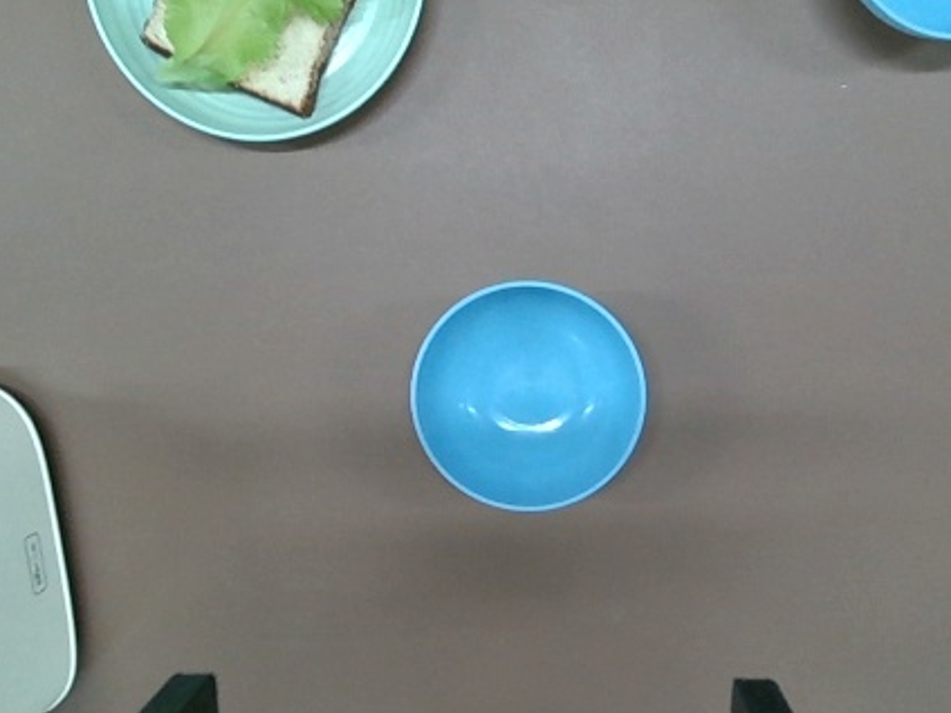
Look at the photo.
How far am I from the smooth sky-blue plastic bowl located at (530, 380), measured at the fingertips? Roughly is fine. ~0.38m
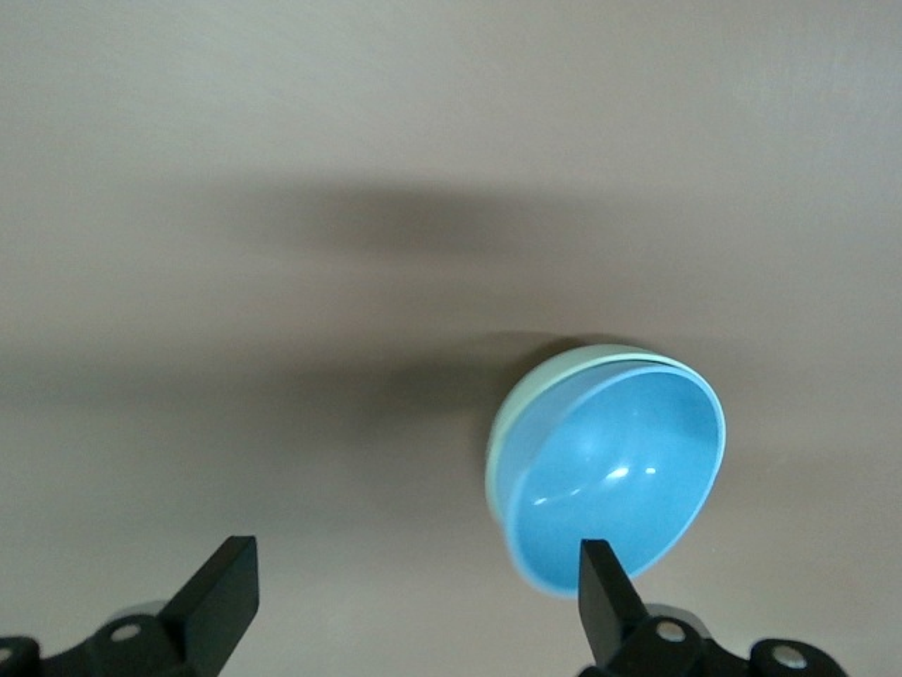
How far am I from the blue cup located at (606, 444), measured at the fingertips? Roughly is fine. ~0.20m
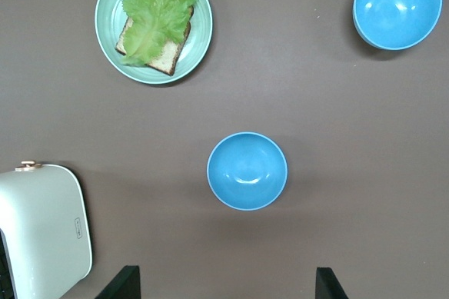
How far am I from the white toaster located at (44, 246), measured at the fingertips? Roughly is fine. ~0.43m
